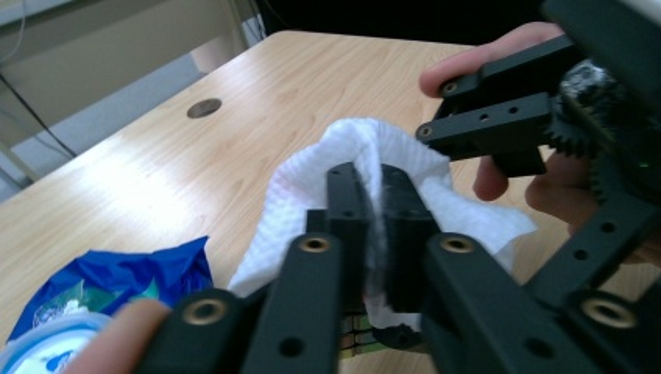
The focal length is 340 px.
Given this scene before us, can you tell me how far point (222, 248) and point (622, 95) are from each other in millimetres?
257

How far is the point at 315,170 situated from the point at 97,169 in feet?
1.292

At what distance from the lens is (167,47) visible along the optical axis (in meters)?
1.542

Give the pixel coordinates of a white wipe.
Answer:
[312,187]

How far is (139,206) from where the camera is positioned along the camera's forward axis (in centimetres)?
33.0

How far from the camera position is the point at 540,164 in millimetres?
145

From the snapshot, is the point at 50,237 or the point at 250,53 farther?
the point at 250,53

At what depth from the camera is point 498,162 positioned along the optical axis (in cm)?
15.0

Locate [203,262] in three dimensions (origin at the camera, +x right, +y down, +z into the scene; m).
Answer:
(-0.085, 0.052, 0.229)

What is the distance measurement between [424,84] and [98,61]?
63.08 inches

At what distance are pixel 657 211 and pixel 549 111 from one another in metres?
0.043

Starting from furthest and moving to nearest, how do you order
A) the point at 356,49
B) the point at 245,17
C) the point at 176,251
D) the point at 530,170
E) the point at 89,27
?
1. the point at 245,17
2. the point at 89,27
3. the point at 356,49
4. the point at 176,251
5. the point at 530,170

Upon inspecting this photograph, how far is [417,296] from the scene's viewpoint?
3.10 inches

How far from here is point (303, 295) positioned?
5.6cm

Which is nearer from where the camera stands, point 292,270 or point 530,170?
point 292,270

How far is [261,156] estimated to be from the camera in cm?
35.2

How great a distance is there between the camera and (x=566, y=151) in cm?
11.2

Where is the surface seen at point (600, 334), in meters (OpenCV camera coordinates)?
(0.040, 0.022, 0.049)
